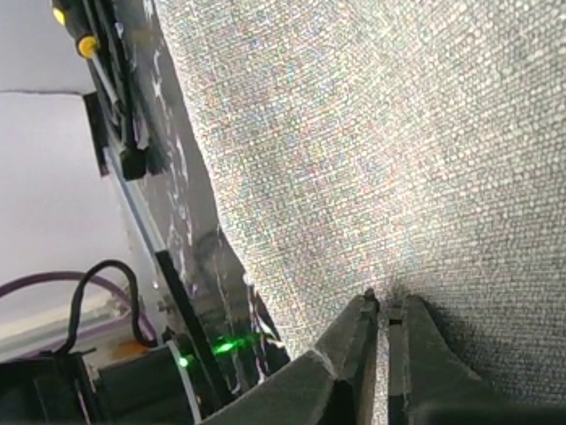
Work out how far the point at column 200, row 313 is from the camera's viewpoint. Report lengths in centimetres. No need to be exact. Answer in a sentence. The camera is separated from the point at column 200, row 313 by 45 cm.
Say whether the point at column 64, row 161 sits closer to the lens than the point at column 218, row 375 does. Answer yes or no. no
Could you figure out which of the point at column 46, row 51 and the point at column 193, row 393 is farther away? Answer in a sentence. Of the point at column 46, row 51 and the point at column 193, row 393, the more remote from the camera is the point at column 46, row 51.
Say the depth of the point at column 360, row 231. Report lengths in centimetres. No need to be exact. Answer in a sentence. In camera coordinates, the point at column 360, row 231 has a depth of 15 cm.
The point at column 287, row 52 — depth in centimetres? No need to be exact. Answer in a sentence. The distance between the lens and the point at column 287, row 52 is 16 cm.
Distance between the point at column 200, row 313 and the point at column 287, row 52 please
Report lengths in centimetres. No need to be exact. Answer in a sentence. The real-world distance between the point at column 200, row 313 and the point at column 287, row 52 is approximately 31 cm.
